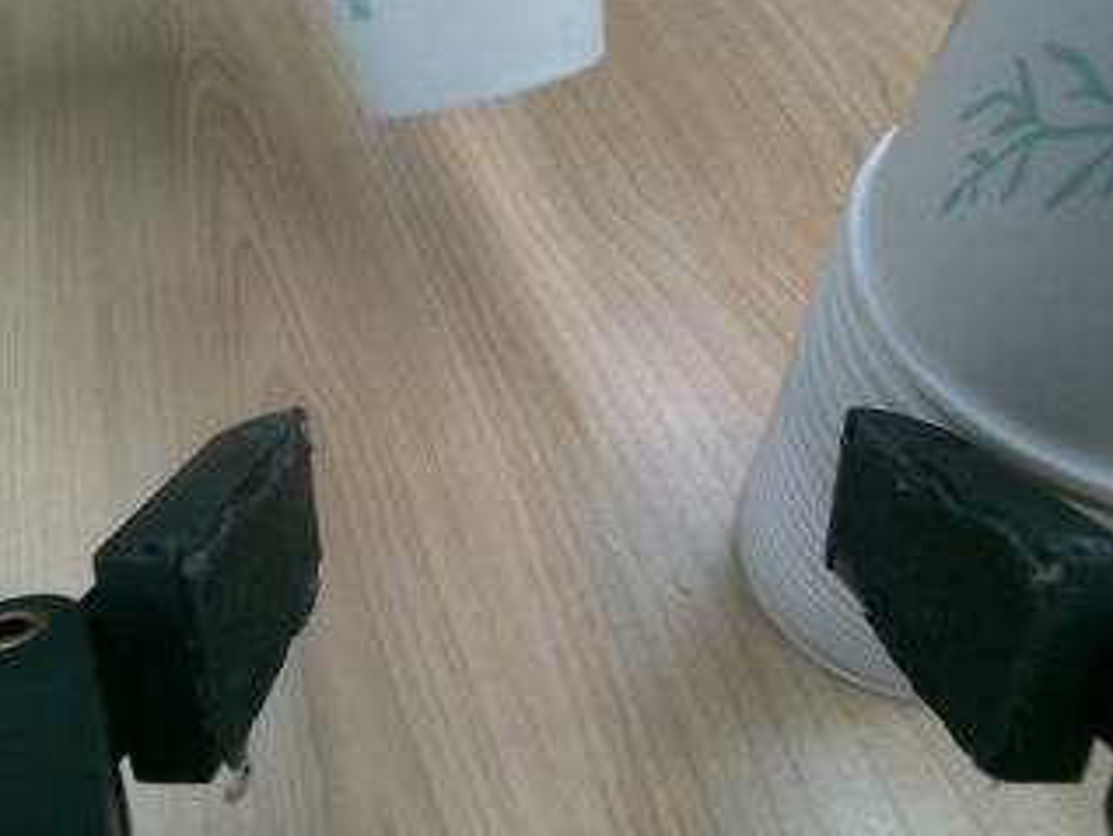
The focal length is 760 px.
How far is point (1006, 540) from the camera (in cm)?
6.6
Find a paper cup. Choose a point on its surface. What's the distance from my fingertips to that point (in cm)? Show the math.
Where the fingertips would meet: pixel (573, 459), depth ≈ 11.2 cm
Paper cup: pixel (439, 50), depth ≈ 14.3 cm
Forward = object depth - fingertip depth = 14.3 - 11.2 = 3.1 cm
Right of the fingertips ≈ -2.3 cm
Down from the fingertips ≈ -7.5 cm
Straight-line distance = sqrt(forward^2 + right^2 + down^2) = sqrt(3.1^2 + (-2.3)^2 + (-7.5)^2) = 8.4 cm
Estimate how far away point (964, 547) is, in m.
0.071
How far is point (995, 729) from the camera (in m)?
0.070
